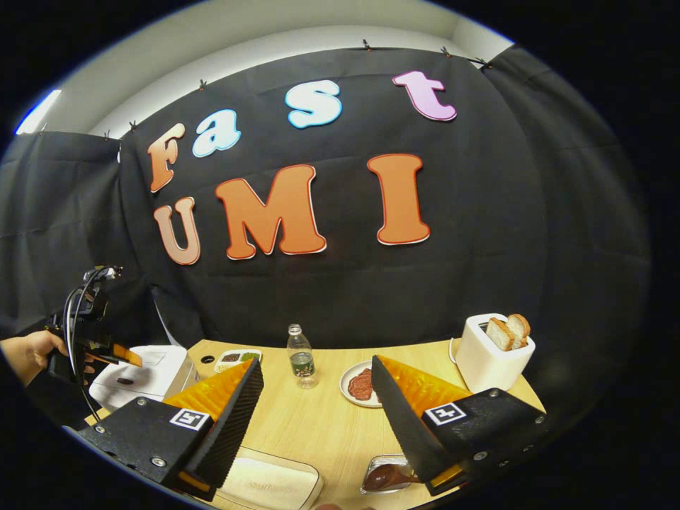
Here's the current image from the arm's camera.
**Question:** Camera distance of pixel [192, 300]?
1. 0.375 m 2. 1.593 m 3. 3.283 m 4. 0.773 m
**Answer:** 4.

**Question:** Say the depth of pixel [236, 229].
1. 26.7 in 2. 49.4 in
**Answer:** 1.

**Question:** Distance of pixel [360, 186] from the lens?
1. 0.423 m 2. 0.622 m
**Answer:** 2.

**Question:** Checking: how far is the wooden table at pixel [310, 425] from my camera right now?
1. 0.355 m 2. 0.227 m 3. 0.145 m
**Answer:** 1.

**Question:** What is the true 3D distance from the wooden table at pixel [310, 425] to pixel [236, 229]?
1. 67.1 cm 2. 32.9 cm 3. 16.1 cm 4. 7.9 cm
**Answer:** 1.

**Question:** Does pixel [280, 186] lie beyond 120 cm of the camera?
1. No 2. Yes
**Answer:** 1.

